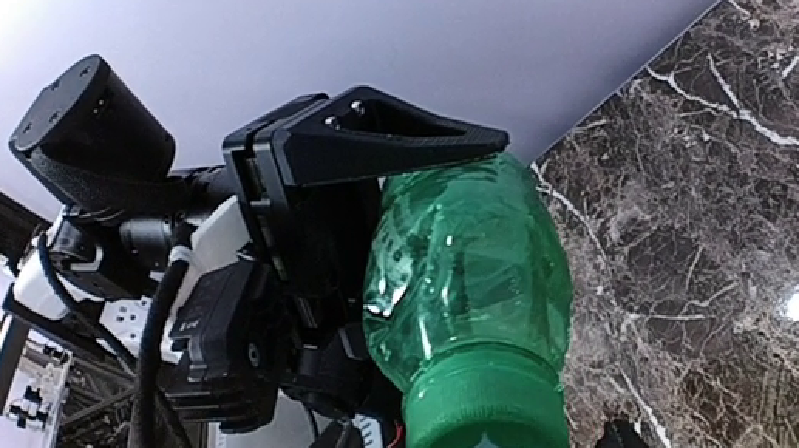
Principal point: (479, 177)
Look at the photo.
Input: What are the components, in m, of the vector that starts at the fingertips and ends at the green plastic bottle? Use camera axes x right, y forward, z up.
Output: (-0.003, 0.022, 0.030)
